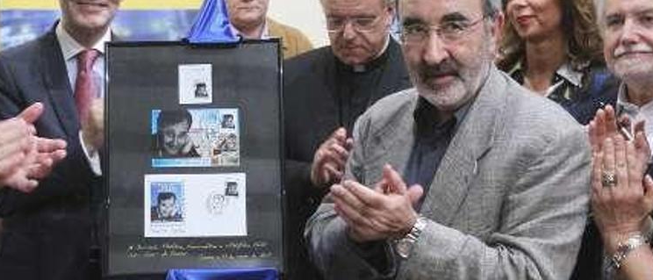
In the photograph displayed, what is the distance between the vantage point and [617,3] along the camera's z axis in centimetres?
263

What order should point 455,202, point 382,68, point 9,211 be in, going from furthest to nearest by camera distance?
point 382,68 → point 9,211 → point 455,202

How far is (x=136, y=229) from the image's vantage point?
6.82ft

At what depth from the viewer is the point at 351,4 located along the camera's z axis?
2.74 m

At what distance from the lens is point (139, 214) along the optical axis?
208cm

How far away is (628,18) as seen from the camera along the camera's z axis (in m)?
2.61

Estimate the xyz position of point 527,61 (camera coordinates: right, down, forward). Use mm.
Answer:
(581, -227, 3132)

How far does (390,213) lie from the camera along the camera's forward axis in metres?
1.85

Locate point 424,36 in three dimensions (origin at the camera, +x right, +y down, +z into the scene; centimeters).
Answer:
(19, -20, 204)

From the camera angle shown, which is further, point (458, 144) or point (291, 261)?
point (291, 261)

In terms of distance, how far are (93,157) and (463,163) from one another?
2.88ft

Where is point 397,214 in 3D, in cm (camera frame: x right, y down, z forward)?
(12, 13, 185)

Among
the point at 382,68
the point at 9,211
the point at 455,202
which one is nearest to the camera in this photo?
the point at 455,202

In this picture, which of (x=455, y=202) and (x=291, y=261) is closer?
(x=455, y=202)

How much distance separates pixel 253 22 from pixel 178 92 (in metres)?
2.03

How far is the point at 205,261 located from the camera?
2081 millimetres

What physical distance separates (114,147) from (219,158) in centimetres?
22

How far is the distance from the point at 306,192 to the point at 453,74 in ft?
2.30

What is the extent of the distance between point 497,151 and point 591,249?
400mm

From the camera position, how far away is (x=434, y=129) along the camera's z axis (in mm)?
2142

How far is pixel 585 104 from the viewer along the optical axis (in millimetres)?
2753

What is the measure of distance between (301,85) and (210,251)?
32.5 inches

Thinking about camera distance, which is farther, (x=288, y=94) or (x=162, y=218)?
(x=288, y=94)
